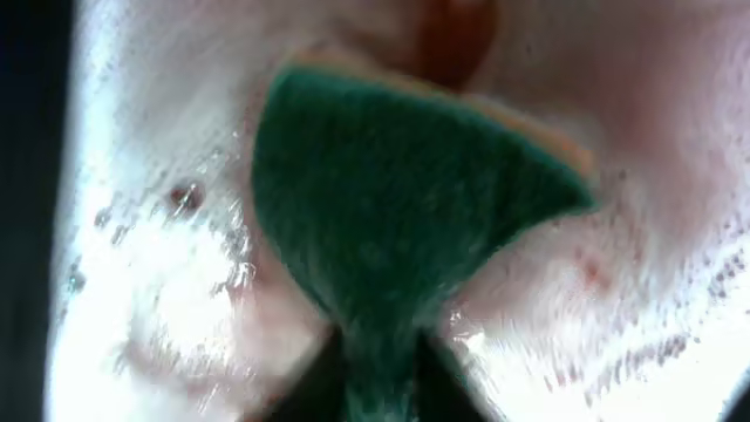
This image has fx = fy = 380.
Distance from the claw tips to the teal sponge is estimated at 4.2 cm.
